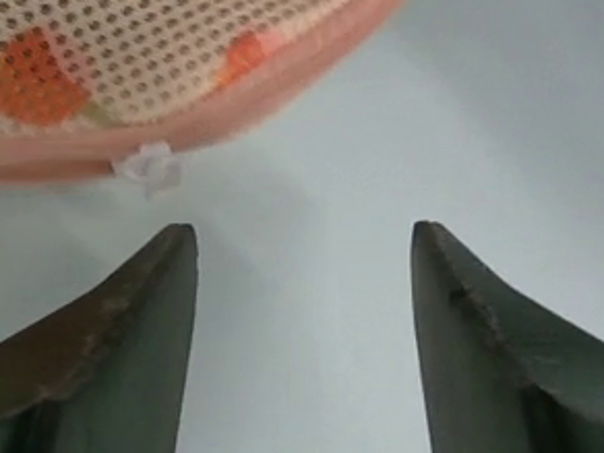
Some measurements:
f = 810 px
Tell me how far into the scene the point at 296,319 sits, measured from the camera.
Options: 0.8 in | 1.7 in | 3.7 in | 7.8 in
7.8 in
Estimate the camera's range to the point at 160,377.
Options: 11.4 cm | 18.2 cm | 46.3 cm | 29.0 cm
11.4 cm
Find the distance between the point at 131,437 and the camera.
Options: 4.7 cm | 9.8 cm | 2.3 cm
9.8 cm
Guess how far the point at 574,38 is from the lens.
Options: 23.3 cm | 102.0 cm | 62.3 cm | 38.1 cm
23.3 cm
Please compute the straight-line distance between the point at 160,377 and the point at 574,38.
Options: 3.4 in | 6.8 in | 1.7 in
6.8 in
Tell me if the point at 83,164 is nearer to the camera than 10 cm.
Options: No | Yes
No
